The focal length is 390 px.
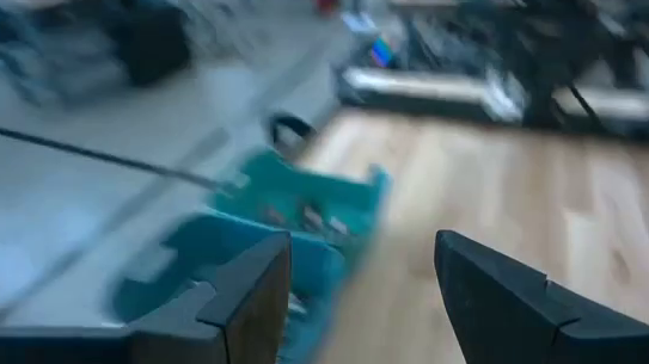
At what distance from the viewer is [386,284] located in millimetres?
429

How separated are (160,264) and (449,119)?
1.762ft

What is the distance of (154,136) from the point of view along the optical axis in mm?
2697

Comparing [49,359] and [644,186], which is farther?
[644,186]

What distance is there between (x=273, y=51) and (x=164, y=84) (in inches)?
43.97

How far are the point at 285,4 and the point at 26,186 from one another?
3.993 m

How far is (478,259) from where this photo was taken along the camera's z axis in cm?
8.5

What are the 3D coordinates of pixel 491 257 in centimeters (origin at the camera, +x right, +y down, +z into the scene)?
(3.8, 1.7, 8.6)

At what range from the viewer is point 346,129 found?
70.6 cm

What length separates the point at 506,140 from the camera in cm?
63.6

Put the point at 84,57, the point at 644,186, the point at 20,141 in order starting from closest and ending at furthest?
1. the point at 644,186
2. the point at 20,141
3. the point at 84,57

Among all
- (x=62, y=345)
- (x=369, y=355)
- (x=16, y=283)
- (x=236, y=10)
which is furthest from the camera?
(x=236, y=10)

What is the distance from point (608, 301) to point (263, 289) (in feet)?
1.447

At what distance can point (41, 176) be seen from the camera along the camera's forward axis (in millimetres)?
2411

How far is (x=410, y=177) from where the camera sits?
581 millimetres

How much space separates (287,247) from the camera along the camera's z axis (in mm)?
95

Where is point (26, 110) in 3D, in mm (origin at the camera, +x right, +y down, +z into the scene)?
(-2480, -599, 3257)

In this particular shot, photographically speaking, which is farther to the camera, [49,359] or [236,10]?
[236,10]

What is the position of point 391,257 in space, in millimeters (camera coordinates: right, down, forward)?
(80, 90, 460)

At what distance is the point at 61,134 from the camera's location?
2.837 metres

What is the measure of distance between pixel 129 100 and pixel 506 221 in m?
3.390

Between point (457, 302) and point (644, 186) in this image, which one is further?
point (644, 186)

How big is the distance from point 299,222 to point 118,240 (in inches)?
65.46
